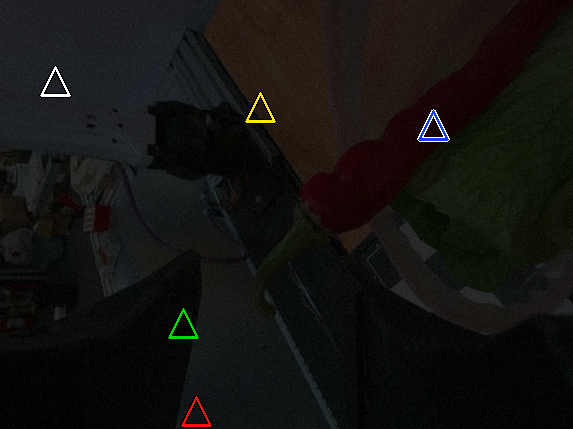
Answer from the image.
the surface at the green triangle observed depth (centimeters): 12.3
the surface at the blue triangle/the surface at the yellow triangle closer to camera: surface at the blue triangle
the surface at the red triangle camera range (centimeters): 60.5
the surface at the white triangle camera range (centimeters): 65.5
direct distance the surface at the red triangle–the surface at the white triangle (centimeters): 60.5
